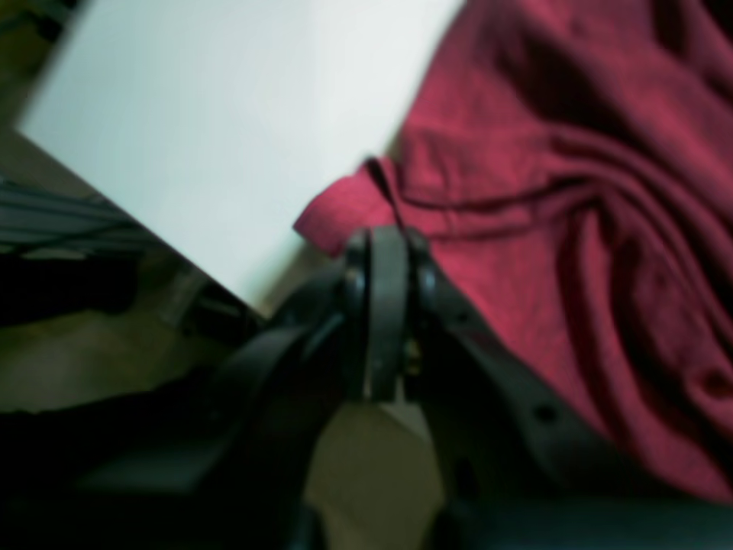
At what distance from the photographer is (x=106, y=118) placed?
0.617ft

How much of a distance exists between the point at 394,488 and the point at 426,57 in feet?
3.13

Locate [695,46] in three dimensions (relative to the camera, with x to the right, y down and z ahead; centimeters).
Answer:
(12.1, -8.4, 14.8)

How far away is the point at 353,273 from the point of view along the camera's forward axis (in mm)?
99

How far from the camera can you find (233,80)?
0.18 meters

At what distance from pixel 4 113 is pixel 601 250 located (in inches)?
58.68

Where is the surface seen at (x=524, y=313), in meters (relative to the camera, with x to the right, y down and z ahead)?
(0.062, 0.015, 0.162)

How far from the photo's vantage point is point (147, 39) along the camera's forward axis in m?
0.18

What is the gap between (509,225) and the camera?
16.1 cm

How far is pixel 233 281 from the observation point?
0.18 m

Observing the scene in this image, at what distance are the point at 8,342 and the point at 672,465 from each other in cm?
146.2

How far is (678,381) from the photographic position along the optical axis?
0.15 m

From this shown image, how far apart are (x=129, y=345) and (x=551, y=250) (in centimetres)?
114.3

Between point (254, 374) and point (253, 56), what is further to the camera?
point (253, 56)

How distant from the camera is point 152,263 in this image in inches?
41.51

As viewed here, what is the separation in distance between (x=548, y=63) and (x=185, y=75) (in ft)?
0.49

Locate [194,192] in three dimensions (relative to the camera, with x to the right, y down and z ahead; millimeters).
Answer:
(-75, -36, 182)

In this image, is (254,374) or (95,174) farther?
(95,174)

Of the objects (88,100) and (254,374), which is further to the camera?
(88,100)

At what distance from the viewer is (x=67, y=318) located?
1098 millimetres

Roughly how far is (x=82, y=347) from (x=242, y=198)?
1.16 m
